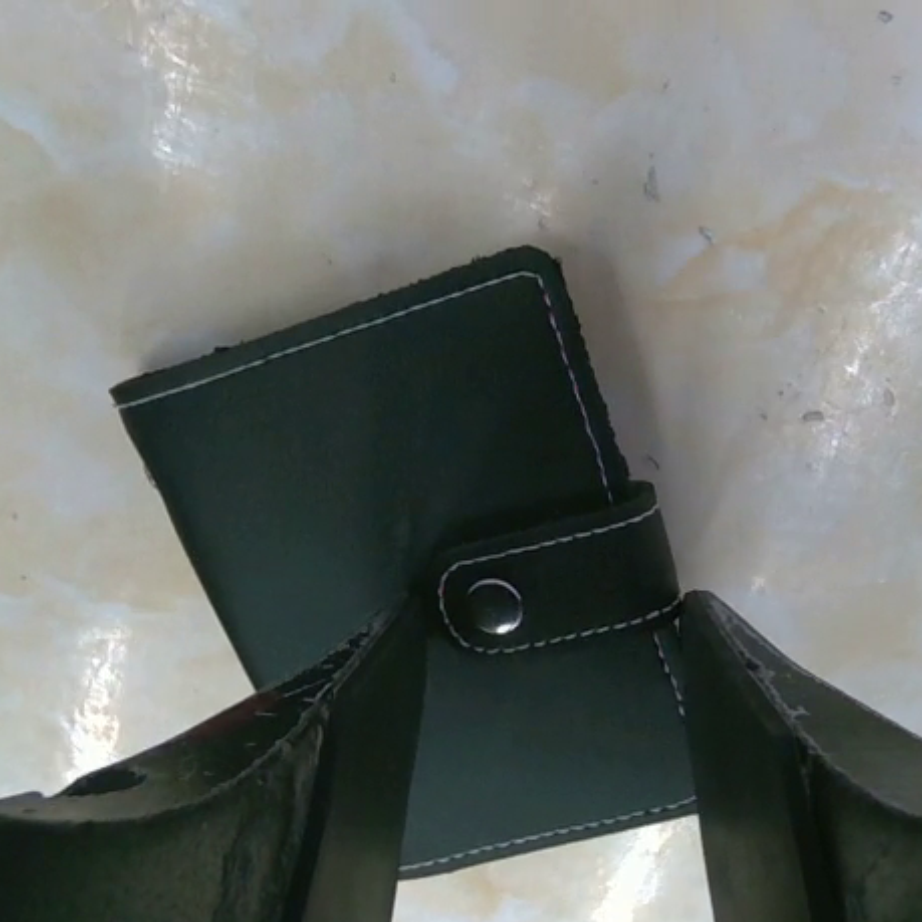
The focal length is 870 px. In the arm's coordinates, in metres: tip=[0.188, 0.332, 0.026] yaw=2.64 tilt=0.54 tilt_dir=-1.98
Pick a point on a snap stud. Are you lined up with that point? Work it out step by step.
Snap stud: pixel (493, 599)
Going straight down, the gripper lands at: (552, 607)
Offset right in the image ~ -0.010 m
Offset up in the image ~ 0.005 m
Image right, in the arm's axes = (cos(yaw), sin(yaw)) = (cos(2.64), sin(2.64)) = (-0.877, 0.481)
Image up, in the arm's axes = (-sin(yaw), cos(yaw)) = (-0.481, -0.877)
Move = offset right * image right + offset up * image up = -0.010 * (-0.877, 0.481) + 0.005 * (-0.481, -0.877) = (0.006, -0.009) m
New position = tip + move = (0.188, 0.332) + (0.006, -0.009) = (0.194, 0.323) m
Distance to move = sqrt(0.006**2 + (-0.009)**2) = 0.011 m
Lined up (within 0.02 m)? 0.011 < 0.02, so yes
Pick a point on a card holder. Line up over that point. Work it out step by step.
Card holder: pixel (368, 463)
Going straight down, the gripper lands at: (552, 607)
Offset right in the image ~ -0.029 m
Offset up in the image ~ 0.026 m
Image right, in the arm's axes = (cos(yaw), sin(yaw)) = (cos(2.64), sin(2.64)) = (-0.877, 0.481)
Image up, in the arm's axes = (-sin(yaw), cos(yaw)) = (-0.481, -0.877)
Move = offset right * image right + offset up * image up = -0.029 * (-0.877, 0.481) + 0.026 * (-0.481, -0.877) = (0.013, -0.037) m
New position = tip + move = (0.188, 0.332) + (0.013, -0.037) = (0.201, 0.295) m
Distance to move = sqrt(0.013**2 + (-0.037)**2) = 0.039 m
Lined up to begin with (within 0.02 m)? 0.039 >= 0.02, so no
